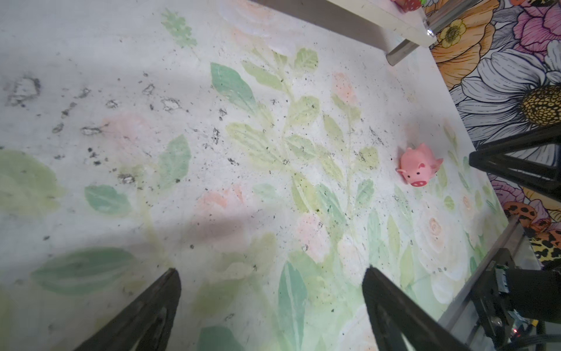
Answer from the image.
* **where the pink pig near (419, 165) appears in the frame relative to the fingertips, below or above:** above
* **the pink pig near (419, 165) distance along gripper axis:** 16.1 cm
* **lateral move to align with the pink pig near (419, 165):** 18.8 cm right
